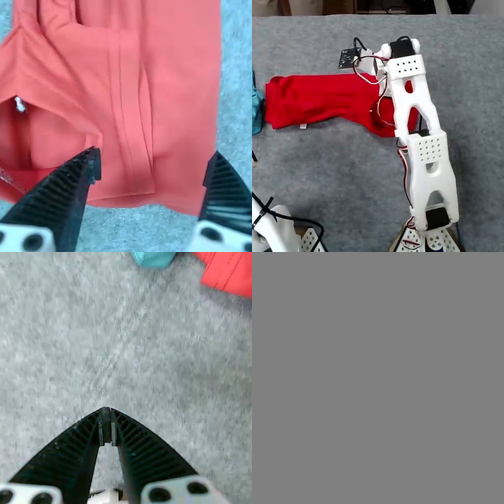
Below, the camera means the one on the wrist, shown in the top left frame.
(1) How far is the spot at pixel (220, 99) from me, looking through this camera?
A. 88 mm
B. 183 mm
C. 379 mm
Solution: B.
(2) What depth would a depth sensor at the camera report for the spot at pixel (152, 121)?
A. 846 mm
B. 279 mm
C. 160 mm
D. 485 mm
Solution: C.
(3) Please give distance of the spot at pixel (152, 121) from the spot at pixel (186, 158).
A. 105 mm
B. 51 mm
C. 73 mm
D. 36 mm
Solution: D.
